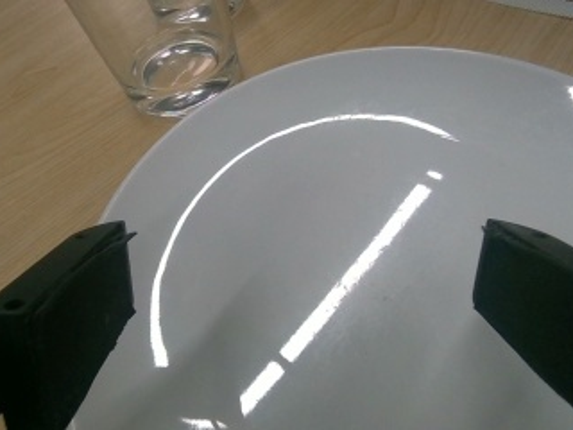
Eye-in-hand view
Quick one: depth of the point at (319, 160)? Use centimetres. approx. 15.9 cm
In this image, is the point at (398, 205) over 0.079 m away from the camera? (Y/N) Y
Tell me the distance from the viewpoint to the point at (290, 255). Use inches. approx. 5.5 in
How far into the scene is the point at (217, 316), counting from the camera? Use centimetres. approx. 12.9 cm
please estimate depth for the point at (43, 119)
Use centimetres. approx. 21.2 cm
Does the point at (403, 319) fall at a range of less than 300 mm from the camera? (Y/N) Y
